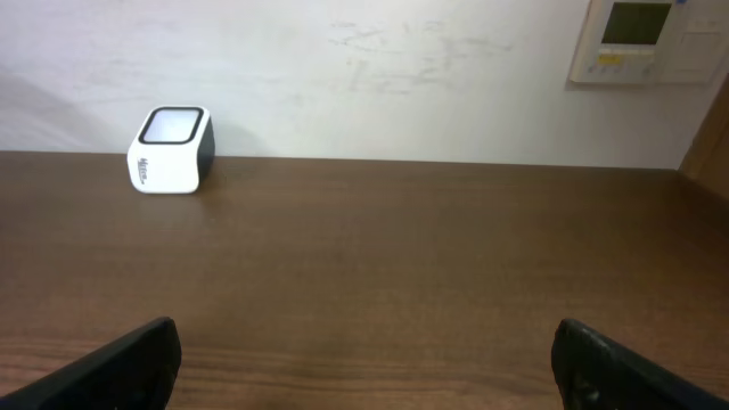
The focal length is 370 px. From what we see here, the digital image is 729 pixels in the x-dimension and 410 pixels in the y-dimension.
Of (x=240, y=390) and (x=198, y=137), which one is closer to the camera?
(x=240, y=390)

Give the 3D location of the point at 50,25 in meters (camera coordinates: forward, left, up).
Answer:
(0.527, 0.447, 0.256)

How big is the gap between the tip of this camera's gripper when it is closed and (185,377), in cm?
23.3

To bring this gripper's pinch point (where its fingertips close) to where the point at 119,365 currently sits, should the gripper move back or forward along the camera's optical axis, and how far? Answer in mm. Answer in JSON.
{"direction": "back", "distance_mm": 22}

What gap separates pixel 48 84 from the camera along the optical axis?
57.0cm

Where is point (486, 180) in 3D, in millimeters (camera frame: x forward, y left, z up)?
(576, -196, 36)

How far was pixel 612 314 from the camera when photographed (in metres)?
0.336

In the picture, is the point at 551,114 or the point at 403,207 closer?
the point at 403,207

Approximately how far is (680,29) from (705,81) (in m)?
0.104

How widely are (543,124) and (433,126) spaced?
181 millimetres

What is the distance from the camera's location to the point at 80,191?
50.3 cm

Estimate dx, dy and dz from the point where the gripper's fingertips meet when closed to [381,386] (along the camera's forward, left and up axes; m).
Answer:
(0.172, -0.014, -0.098)

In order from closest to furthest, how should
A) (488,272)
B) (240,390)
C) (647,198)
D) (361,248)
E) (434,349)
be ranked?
(240,390) < (434,349) < (488,272) < (361,248) < (647,198)

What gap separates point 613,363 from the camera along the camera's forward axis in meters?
0.072

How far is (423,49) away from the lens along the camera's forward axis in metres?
0.543

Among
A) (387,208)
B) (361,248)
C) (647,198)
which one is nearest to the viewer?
(361,248)

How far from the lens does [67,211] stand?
45.8 cm

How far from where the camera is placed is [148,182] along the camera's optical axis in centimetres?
49.2

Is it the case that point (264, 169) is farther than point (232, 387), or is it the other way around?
point (264, 169)

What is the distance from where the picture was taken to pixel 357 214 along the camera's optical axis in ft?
1.550

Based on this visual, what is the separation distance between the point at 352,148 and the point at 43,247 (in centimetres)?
42.3

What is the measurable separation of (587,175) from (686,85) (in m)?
0.194

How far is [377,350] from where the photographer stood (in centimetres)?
29.4

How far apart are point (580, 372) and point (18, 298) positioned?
17.12 inches

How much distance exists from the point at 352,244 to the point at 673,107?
57.5cm

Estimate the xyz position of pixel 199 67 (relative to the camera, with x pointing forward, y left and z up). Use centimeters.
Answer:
(55.6, 24.4, 20.6)

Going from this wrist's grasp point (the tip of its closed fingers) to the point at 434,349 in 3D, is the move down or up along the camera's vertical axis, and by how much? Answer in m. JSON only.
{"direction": "down", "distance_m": 0.082}
